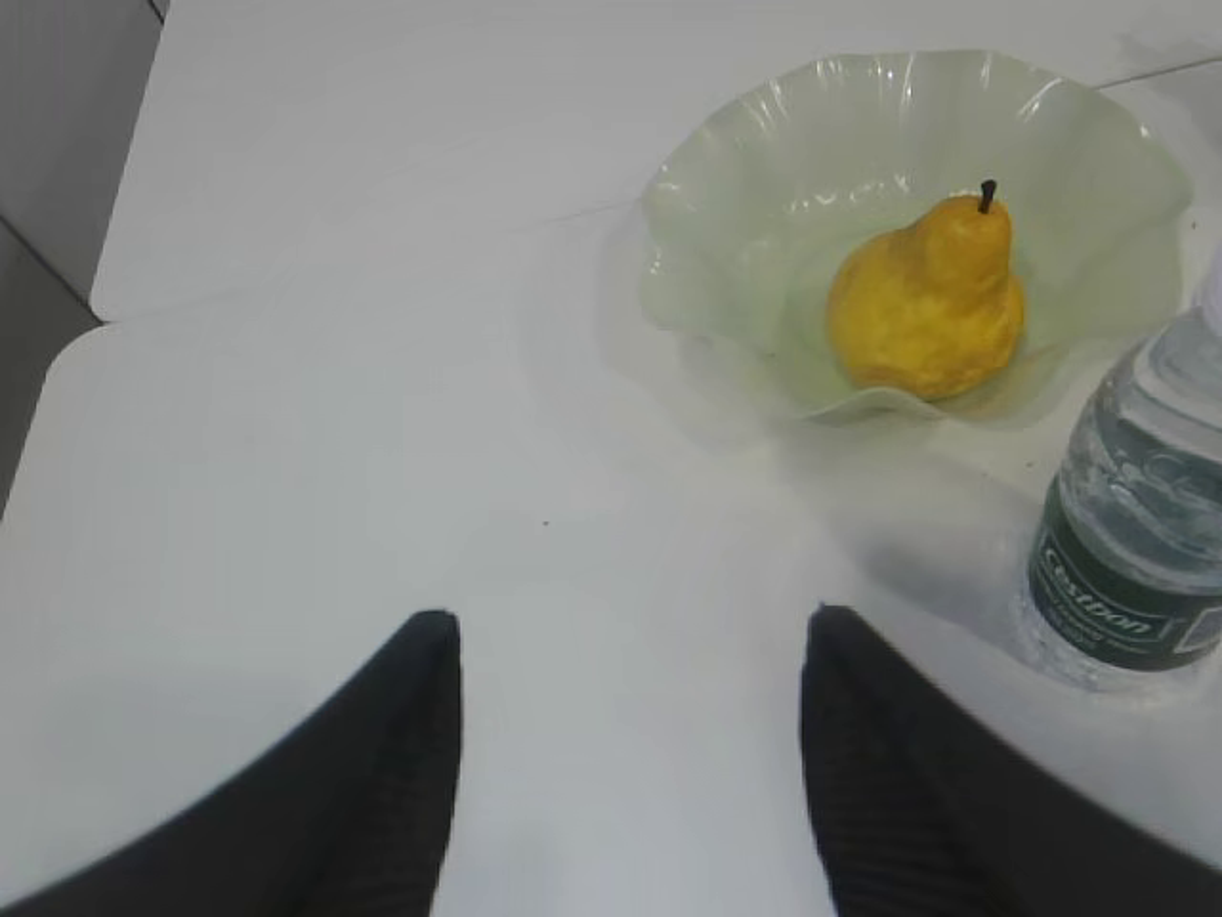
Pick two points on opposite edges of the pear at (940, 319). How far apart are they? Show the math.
Real size ≈ 6.8 cm
Edges: (895, 230), (974, 387)
Size in pixels = √((974 - 895)² + (387 - 230)²) = 176 px
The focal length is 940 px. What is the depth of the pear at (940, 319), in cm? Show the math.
Depth = focal length · real size / size in pixels = 940 · 6.8 / 176 = 36.3 cm
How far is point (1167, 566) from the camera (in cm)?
23.9
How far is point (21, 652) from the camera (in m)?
0.404
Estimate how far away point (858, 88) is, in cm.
45.7
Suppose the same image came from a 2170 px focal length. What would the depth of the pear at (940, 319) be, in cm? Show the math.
Depth = focal length · real size / size in pixels = 2170 · 6.8 / 176 = 83.8 cm
